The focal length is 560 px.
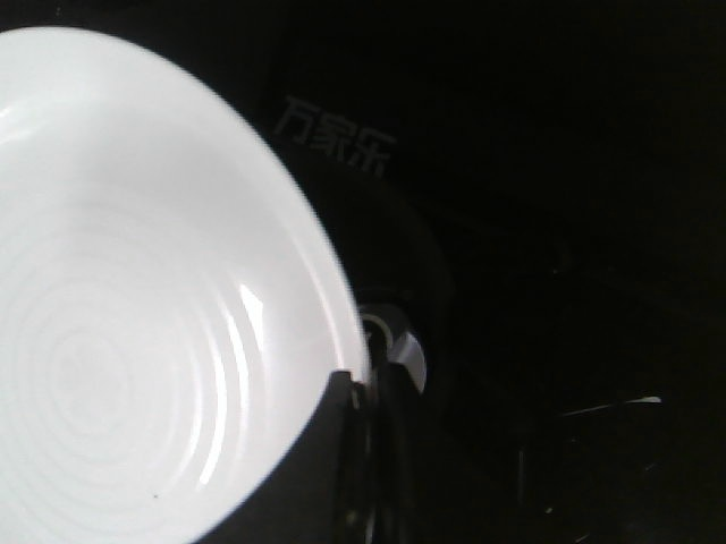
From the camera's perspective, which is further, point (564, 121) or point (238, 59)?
point (238, 59)

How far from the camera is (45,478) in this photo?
0.157 metres

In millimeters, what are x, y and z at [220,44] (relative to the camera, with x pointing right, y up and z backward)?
(-52, 80, -211)

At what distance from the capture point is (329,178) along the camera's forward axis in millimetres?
199

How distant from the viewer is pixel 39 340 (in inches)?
6.09

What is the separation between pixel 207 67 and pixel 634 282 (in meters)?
0.168

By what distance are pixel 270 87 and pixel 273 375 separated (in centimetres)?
11.3

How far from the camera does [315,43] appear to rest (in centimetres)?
20.1

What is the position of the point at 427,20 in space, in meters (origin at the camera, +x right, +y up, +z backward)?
(0.023, 0.081, -0.191)

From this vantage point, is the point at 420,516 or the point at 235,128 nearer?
the point at 420,516

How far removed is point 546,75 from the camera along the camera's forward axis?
0.181 m

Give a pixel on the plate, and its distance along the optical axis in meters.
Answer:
(124, 296), 0.151 meters

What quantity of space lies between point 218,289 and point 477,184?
0.305 feet

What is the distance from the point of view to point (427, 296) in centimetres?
19.2

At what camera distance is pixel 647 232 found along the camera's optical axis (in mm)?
175

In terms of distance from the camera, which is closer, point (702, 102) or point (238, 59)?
point (702, 102)

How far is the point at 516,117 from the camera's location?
0.183 metres

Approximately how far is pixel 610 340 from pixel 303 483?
136 millimetres
